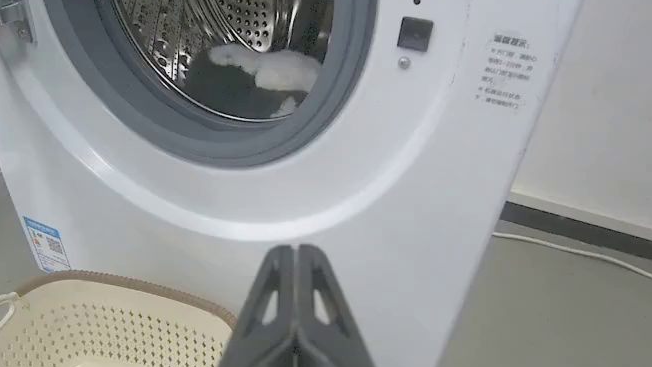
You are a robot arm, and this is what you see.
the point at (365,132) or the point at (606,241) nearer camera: The point at (365,132)
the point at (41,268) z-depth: 72.1 centimeters
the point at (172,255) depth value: 57.9 centimeters
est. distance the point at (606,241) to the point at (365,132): 72.4 centimeters
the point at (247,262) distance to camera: 53.1 centimeters
